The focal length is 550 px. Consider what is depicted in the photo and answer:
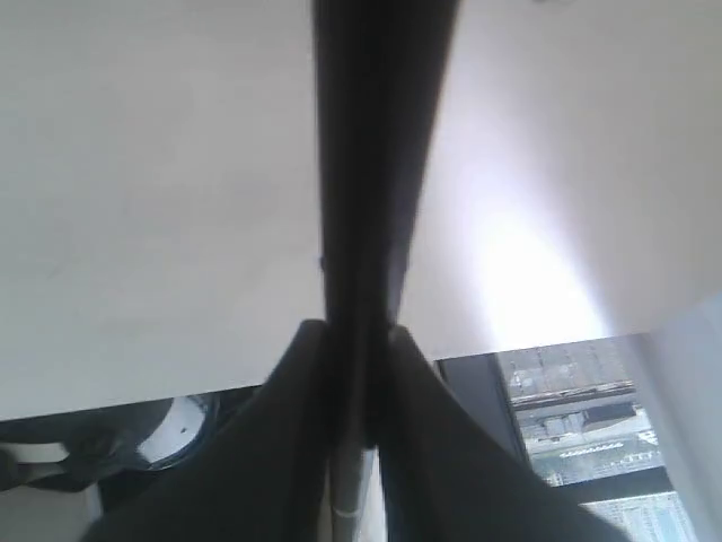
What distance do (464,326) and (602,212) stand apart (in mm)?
124

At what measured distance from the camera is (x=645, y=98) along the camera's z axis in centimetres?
19.9

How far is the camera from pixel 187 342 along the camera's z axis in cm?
29.1

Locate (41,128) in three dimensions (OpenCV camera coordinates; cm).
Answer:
(-8.4, -3.1, 14.8)

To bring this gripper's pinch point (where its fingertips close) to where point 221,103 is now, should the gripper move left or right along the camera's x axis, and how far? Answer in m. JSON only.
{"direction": "left", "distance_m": 0.038}

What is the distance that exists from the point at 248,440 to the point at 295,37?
104 millimetres

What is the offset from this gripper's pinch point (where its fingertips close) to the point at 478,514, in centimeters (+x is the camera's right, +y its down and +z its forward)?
(1.4, -0.3, -5.9)

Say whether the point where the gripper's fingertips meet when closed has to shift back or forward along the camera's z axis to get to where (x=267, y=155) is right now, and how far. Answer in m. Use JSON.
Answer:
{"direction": "forward", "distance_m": 0.059}

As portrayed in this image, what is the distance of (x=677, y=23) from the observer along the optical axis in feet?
0.56

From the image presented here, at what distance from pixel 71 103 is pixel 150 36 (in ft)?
0.10

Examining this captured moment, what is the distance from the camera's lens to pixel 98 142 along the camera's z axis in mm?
157

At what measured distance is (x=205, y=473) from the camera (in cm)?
6.8

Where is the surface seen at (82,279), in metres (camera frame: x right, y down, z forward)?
(-0.107, 0.013, 0.218)

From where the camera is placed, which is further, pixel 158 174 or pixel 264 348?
pixel 264 348

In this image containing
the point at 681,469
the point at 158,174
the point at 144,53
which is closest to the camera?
the point at 144,53

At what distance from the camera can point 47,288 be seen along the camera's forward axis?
0.22m

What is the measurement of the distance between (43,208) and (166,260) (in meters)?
0.05

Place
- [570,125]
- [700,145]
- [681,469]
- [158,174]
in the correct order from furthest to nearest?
[681,469]
[700,145]
[570,125]
[158,174]

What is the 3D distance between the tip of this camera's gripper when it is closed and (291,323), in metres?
0.18

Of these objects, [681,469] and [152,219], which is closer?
[152,219]

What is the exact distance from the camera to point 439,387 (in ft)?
0.30

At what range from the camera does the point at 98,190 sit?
174 mm

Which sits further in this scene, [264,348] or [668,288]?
[668,288]

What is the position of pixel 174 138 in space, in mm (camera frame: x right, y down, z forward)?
(-54, -32, 163)

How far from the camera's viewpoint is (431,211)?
0.23 m

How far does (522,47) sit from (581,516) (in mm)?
137

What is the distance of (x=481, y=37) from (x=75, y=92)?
10.9 cm
